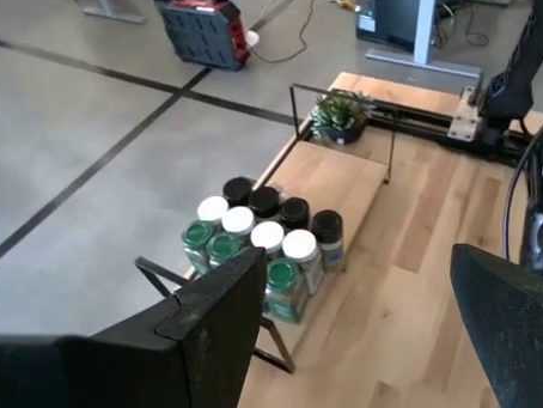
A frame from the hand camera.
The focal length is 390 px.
To line the gripper up with the jar near (299, 242), it needs to move 3.8 centimetres to the left.
Measured along the approach axis, the fingertips are short of the jar near (299, 242) by 36.5 centimetres.
